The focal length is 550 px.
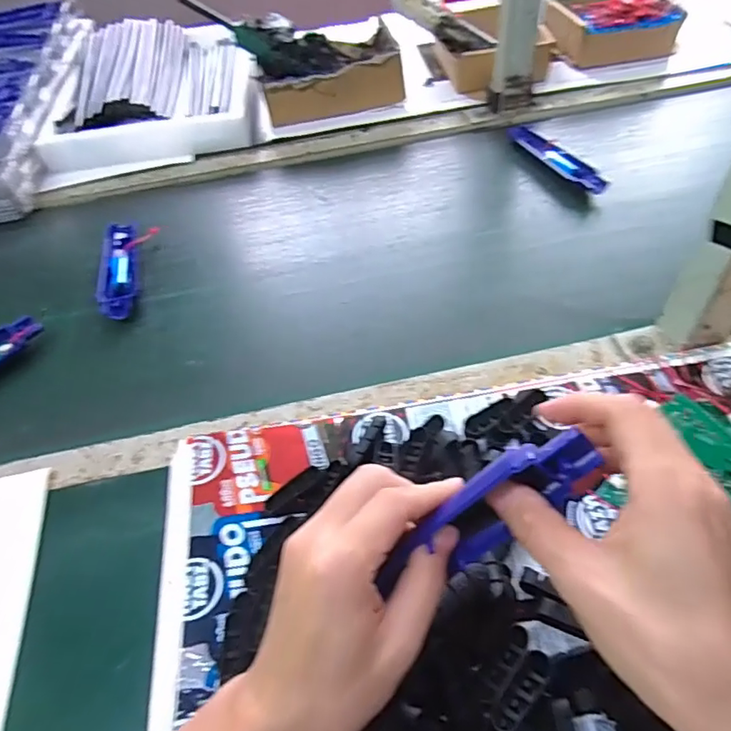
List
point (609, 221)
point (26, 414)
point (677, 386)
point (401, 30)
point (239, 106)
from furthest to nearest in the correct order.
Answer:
point (401, 30), point (239, 106), point (609, 221), point (26, 414), point (677, 386)

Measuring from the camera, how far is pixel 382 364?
562mm

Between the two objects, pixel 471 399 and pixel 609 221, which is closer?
pixel 471 399

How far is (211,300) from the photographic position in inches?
24.45

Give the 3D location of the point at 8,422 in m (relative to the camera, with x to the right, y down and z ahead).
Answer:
(-0.332, 0.053, 0.512)

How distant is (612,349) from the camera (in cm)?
48.8

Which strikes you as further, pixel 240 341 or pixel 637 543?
pixel 240 341

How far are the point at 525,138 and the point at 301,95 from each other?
31.3cm

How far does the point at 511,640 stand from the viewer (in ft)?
1.076

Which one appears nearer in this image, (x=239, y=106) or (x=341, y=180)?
(x=341, y=180)

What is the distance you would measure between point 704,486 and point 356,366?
0.374 m

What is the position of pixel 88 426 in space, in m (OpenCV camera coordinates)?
(-0.260, 0.057, 0.517)

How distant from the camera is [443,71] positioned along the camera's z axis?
859 mm

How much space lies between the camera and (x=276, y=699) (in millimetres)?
236

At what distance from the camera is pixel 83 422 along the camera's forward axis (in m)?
0.516

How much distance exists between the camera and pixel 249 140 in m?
0.774

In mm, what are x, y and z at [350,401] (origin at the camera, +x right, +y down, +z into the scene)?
(-13, 31, 475)

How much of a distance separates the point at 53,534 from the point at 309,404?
22.0 centimetres

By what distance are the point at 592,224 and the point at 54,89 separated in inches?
32.21

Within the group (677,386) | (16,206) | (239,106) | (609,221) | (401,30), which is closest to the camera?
(677,386)

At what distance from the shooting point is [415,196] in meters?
0.672

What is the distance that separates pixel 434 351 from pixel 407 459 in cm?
18.9

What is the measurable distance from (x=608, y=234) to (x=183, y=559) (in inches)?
21.31
